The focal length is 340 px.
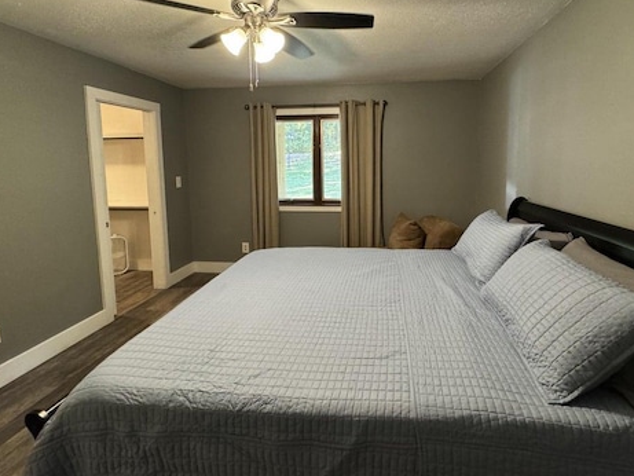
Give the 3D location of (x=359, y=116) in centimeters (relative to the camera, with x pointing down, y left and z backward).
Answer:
(-145, -51, -387)

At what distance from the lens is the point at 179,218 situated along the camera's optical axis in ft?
14.4

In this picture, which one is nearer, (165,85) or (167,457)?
(167,457)

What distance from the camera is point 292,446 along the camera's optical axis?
107 cm

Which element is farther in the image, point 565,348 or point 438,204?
point 438,204

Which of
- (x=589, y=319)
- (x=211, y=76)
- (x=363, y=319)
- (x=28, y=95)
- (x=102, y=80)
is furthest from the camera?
(x=211, y=76)

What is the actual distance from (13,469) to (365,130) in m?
3.68

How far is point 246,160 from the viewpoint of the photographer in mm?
4342

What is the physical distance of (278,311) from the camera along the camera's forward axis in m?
1.66

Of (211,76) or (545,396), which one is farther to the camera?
(211,76)

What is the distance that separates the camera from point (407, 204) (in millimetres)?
4063

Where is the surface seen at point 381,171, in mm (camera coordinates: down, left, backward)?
(-824, -790, -4006)

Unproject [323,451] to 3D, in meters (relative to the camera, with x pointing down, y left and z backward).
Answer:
(0.59, -0.03, -1.05)

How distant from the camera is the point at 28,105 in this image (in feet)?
8.15

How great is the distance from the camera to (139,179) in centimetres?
458

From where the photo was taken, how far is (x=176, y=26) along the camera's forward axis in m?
2.26

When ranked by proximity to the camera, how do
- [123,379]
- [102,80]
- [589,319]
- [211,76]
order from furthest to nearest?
[211,76] > [102,80] > [123,379] > [589,319]

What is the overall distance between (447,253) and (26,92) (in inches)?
126

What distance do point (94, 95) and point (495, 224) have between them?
334 centimetres

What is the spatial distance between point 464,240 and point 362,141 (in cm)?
201

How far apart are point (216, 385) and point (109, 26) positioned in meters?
2.46

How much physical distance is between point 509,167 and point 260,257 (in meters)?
2.20

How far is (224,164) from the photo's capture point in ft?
14.5
